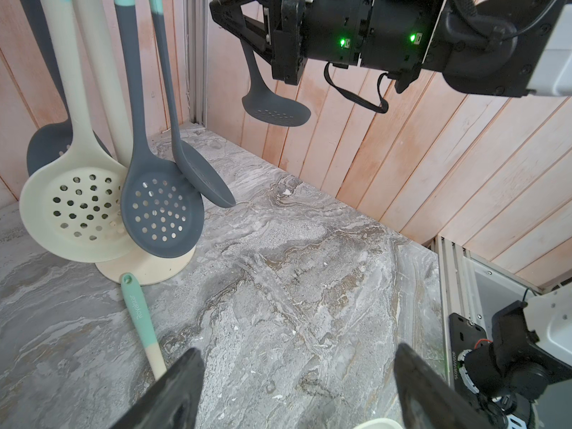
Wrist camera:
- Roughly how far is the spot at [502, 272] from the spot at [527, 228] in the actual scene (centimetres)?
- ~12.2 cm.
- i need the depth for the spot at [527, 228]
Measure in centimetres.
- ~51.3 cm.
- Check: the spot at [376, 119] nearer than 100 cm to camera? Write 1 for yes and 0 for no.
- 1
